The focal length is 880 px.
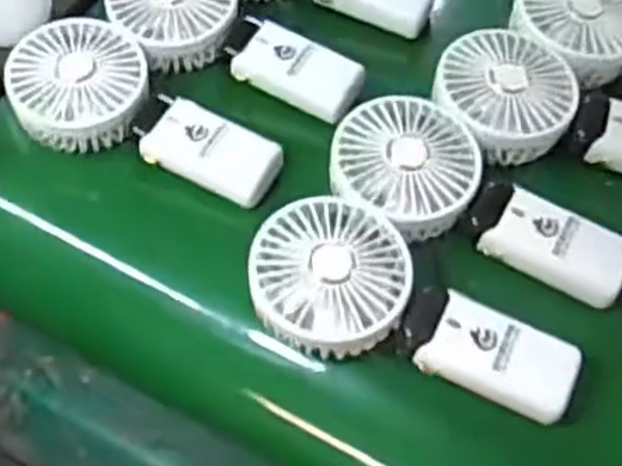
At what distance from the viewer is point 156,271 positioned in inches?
23.98

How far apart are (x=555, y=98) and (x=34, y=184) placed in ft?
1.148

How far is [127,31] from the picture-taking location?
58.3cm

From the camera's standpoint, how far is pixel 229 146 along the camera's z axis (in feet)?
1.797

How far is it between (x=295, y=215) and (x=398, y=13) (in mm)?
202

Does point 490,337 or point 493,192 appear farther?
point 493,192

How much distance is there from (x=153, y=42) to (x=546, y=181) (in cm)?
27.6

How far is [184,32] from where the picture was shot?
23.24 inches

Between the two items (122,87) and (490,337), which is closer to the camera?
(490,337)

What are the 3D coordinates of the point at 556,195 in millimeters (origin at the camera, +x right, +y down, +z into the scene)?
(160, -24, 577)

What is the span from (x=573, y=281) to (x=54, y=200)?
1.140 feet

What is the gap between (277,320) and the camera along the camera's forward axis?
1.539 ft

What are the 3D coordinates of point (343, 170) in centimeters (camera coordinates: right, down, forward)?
(1.9, -3.7, 52.4)

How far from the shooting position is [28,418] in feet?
2.037

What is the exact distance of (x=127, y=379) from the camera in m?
0.615

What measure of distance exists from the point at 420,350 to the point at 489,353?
3.6cm

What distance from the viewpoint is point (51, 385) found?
0.624 meters

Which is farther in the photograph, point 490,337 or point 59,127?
point 59,127

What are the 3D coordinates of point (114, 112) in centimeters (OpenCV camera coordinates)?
(-12.4, -7.6, 55.1)

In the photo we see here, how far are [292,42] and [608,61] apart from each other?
21.1 cm

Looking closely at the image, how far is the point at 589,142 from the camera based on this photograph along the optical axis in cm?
55.7
